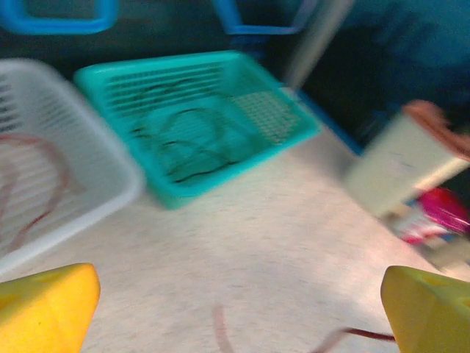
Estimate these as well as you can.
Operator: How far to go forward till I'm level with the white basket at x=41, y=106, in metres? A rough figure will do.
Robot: around 0.32 metres
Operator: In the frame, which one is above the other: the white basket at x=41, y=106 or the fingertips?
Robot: the white basket at x=41, y=106
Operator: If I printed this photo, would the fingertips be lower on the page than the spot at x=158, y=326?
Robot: no
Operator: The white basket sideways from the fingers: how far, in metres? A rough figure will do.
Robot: left: 0.28 metres
